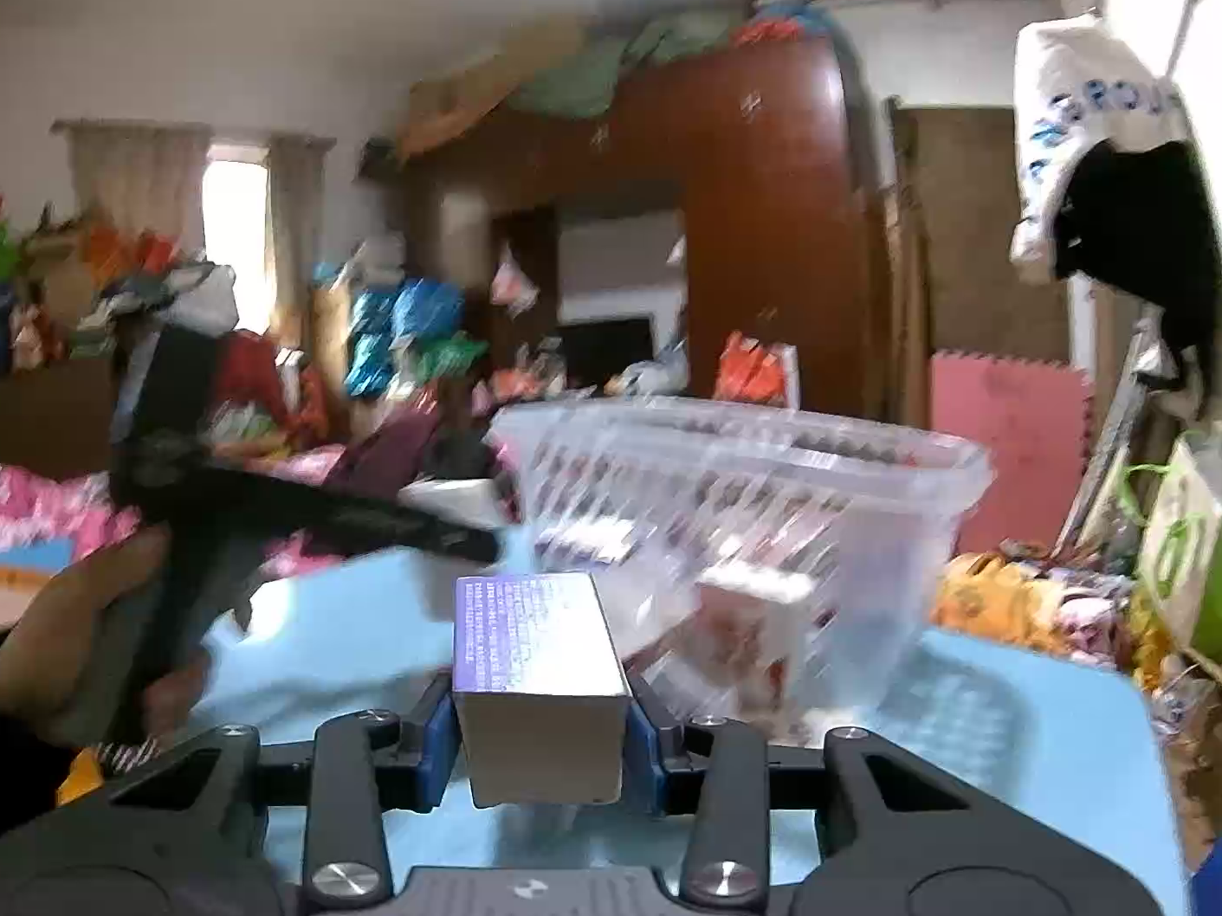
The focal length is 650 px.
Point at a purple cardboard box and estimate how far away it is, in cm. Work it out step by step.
Location: (540, 690)
Edge pixels: (453, 691), (627, 687)
Size in the image = √((627 − 453)² + (691 − 687)²) = 174 px
Actual size ≈ 3.4 cm
Distance from the camera = focal length × actual size ÷ size in the image = 650 × 3.4 ÷ 174 = 12.7 cm
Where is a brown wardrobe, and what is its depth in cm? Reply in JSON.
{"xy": [753, 138], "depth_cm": 219.3}
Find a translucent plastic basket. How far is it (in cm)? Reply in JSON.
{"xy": [849, 502], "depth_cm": 24.8}
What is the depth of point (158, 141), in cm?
270.9
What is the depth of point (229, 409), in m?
2.96
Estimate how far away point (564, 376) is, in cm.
337.2
